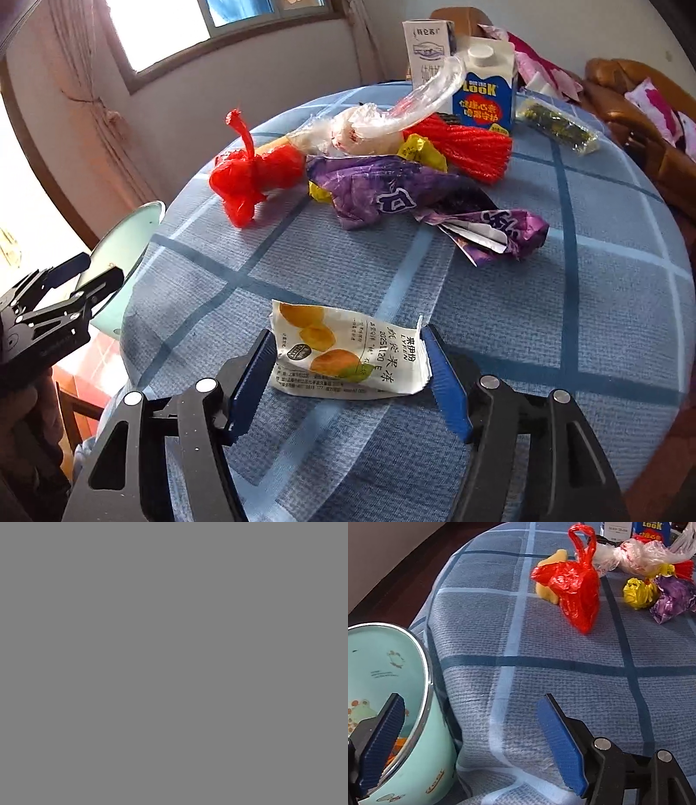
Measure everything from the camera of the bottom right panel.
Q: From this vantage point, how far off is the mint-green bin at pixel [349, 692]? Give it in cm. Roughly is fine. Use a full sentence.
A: The mint-green bin at pixel [349, 692] appears at a camera distance of 29 cm.
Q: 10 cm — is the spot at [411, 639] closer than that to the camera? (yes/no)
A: no
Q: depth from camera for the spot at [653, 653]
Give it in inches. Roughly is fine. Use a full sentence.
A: The depth of the spot at [653, 653] is 8 in.
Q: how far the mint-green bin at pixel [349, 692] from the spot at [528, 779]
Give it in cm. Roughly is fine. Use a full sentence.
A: distance from the mint-green bin at pixel [349, 692] to the spot at [528, 779] is roughly 30 cm
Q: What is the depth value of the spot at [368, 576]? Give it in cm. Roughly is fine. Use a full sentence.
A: From where the picture was taken, the spot at [368, 576] is about 120 cm away.
